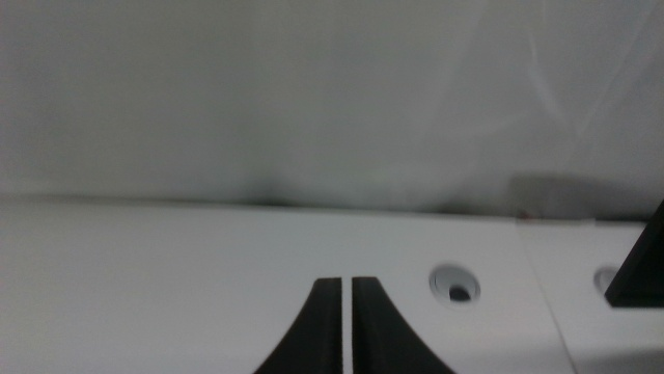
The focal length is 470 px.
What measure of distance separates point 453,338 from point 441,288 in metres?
0.06

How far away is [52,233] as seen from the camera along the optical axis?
1.737ft

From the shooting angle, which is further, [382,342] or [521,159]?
[521,159]

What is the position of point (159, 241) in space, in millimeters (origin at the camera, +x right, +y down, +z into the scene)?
(-199, 63, 541)

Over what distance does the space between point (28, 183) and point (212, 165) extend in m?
0.22

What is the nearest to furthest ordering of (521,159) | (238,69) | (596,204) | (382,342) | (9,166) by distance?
(382,342) < (238,69) < (9,166) < (521,159) < (596,204)

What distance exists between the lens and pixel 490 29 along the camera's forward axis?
48.5 cm

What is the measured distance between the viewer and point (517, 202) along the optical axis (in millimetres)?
684

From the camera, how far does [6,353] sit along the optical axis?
16.59 inches

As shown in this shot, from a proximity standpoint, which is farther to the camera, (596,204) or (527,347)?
(596,204)

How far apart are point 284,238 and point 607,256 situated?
44.0 centimetres

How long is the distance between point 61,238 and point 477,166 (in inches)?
20.09

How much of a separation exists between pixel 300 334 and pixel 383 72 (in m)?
0.44

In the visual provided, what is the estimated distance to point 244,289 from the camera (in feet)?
1.68

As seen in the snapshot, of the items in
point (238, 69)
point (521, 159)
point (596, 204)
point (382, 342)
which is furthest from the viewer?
point (596, 204)

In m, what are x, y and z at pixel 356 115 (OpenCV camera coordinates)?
(0.028, -0.080, 0.536)

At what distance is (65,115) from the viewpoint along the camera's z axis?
1.624ft

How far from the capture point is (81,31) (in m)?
0.43

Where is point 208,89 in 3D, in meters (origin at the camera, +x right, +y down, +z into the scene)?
(-0.128, -0.099, 0.486)

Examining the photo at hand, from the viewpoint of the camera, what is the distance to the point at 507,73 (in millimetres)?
527

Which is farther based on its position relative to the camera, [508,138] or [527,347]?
[508,138]

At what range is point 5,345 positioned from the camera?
427 millimetres

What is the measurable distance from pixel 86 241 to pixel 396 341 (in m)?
0.53
